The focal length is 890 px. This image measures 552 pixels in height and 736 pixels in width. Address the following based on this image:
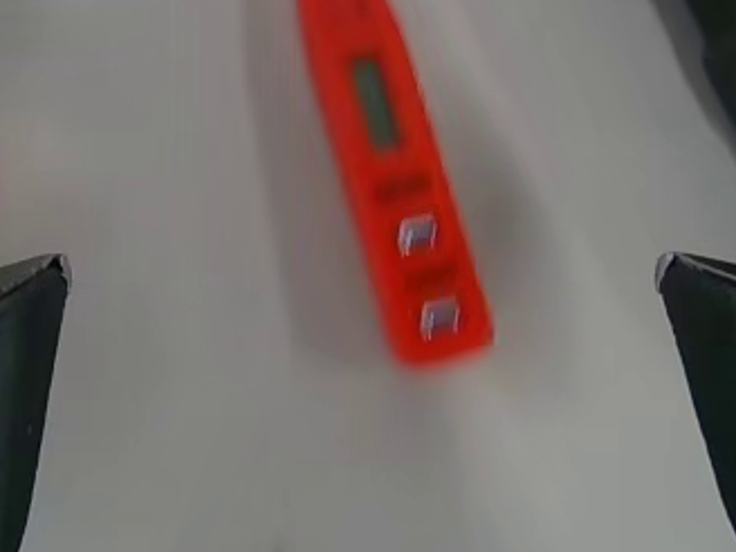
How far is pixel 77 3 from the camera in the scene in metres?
0.157

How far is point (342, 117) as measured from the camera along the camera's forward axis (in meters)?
0.154

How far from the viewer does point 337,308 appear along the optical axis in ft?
0.518

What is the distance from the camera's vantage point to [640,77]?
0.171 meters

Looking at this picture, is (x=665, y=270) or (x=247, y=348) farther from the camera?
(x=247, y=348)

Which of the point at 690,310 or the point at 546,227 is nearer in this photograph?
the point at 690,310

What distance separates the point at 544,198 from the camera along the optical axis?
0.543 feet

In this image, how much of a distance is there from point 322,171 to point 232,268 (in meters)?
0.024

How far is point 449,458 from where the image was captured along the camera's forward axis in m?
0.158

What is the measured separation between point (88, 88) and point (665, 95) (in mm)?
107

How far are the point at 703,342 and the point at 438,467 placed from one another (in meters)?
0.069

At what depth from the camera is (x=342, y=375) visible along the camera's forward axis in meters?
0.157

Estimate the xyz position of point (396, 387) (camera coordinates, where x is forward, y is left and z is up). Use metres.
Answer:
(0.158, -0.005, -0.019)

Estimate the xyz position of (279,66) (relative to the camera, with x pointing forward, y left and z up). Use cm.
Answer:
(16.1, 1.6, 3.9)

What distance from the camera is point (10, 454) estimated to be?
0.081m

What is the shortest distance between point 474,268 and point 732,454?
0.211 ft

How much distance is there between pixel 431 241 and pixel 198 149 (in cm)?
4.5

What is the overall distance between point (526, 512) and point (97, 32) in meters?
0.115

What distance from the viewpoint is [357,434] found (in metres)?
0.156

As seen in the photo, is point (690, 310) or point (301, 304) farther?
point (301, 304)

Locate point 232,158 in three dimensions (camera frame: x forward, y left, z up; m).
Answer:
(0.158, 0.024, 0.021)
